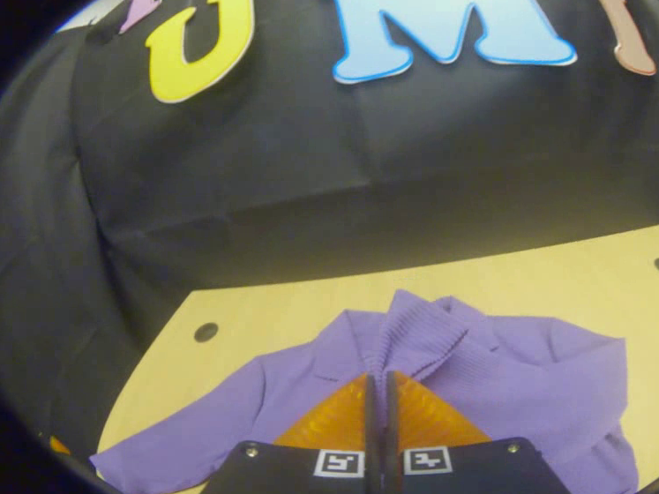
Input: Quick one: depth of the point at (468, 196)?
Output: approx. 39.5 centimeters
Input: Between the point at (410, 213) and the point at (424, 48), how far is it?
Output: approx. 29.9 centimeters
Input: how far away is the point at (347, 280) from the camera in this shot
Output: approx. 52.2 centimeters
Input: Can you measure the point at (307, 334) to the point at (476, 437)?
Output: approx. 36.8 centimeters
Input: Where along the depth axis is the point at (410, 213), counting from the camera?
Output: approx. 43.8 centimeters
